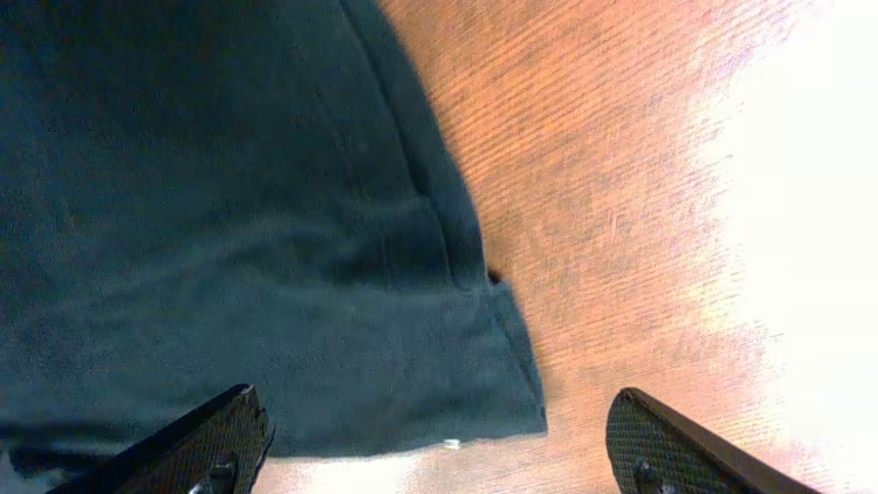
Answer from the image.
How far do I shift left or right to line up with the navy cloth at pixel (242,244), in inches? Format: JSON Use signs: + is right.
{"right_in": -3.1}

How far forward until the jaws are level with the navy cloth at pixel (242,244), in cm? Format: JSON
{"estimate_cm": 9.3}

